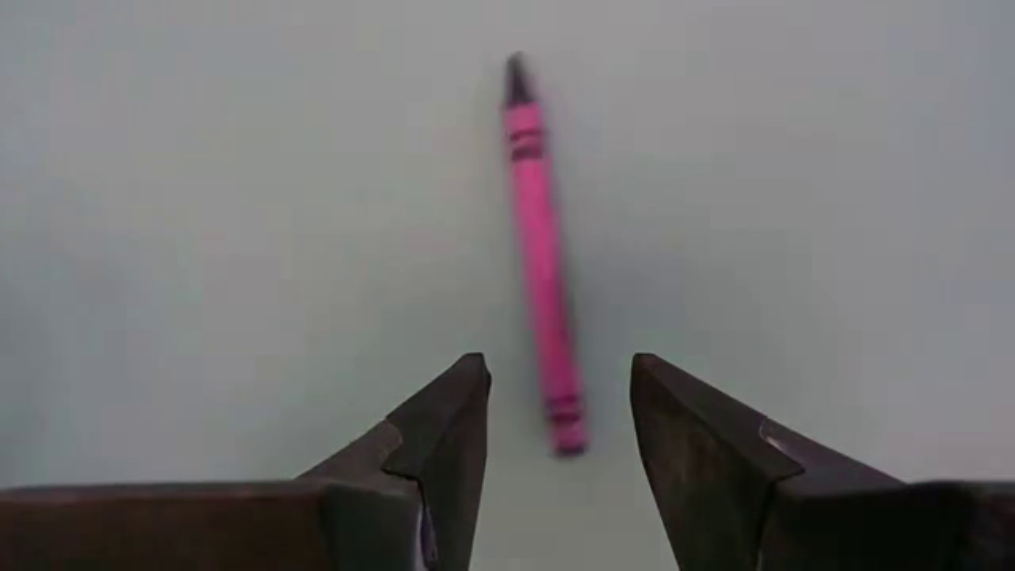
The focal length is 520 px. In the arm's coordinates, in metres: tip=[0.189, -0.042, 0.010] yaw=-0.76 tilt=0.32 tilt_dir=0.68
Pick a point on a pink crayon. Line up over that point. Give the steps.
Pink crayon: at (540, 256)
Spot straight below the gripper: (559, 379)
Offset right in the picture ≈ -0.005 m
Offset up in the picture ≈ 0.026 m
Picture right, in the arm's axes = (cos(yaw), sin(yaw)) = (cos(-0.76), sin(-0.76)) = (0.725, -0.689)
Picture up, in the arm's axes = (-sin(yaw), cos(yaw)) = (0.689, 0.725)
Move = offset right * picture right + offset up * picture up = -0.005 * (0.725, -0.689) + 0.026 * (0.689, 0.725) = (0.014, 0.022) m
New position = tip + move = (0.189, -0.042) + (0.014, 0.022) = (0.203, -0.020) m
Length of the move = sqrt(0.014^2 + 0.022^2) = 0.026 m
Already lined up (within 0.02 m)? 0.026 >= 0.02, so no
